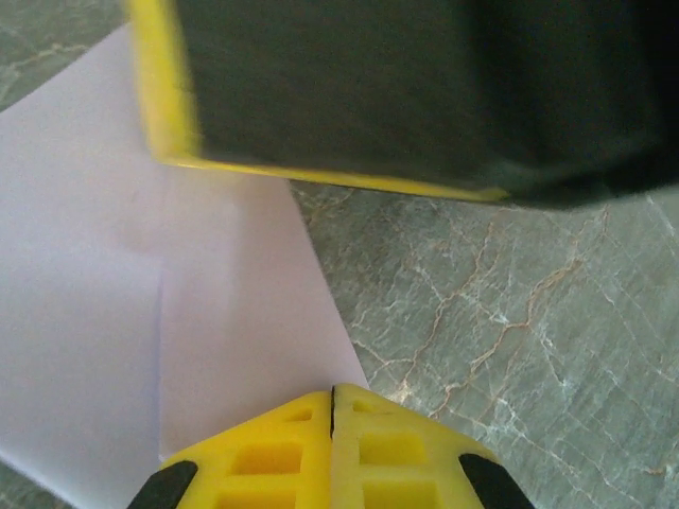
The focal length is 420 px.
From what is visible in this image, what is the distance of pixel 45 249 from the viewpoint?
0.07m

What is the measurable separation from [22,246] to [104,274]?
14 millimetres

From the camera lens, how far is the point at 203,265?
8.6 cm

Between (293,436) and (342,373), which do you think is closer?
(293,436)

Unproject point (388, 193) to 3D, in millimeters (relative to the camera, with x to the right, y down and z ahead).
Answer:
(14, -16, 105)

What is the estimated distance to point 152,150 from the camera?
0.08 meters

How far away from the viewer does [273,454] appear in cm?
7.2

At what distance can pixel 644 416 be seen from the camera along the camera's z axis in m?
0.14

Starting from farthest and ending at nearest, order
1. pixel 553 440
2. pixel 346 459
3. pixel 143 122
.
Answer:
pixel 553 440
pixel 143 122
pixel 346 459

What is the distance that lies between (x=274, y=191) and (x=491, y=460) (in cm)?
6.6

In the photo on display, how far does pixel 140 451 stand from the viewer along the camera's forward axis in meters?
0.08

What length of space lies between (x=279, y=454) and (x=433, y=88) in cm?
6.3

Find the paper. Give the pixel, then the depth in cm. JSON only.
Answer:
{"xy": [127, 318], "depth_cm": 7.9}

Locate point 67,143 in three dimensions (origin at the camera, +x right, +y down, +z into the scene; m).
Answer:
(-0.050, -0.021, 0.077)

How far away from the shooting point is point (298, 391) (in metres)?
0.09

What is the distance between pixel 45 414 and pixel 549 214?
136mm

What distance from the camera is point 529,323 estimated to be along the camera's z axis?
0.398 ft

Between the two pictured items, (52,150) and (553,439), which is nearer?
(52,150)
